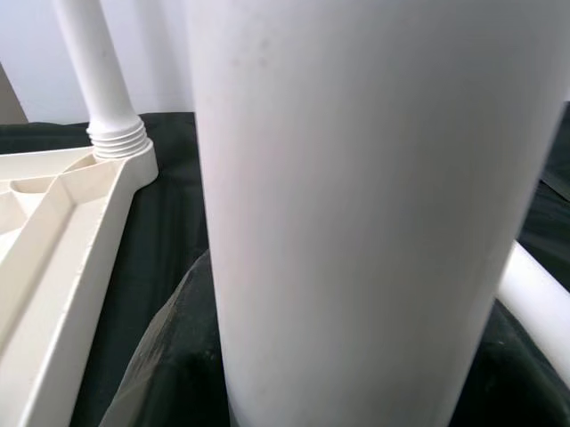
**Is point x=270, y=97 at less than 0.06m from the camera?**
Yep

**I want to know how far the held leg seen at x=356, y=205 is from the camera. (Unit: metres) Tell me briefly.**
Looks like 0.05m.

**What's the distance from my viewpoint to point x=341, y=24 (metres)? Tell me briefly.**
0.04m.

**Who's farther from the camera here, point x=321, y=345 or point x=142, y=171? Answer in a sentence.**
It's point x=142, y=171.

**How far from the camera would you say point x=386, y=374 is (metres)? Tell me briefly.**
Maybe 0.05m.

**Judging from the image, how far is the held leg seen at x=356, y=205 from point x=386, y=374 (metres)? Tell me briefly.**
approx 0.03m

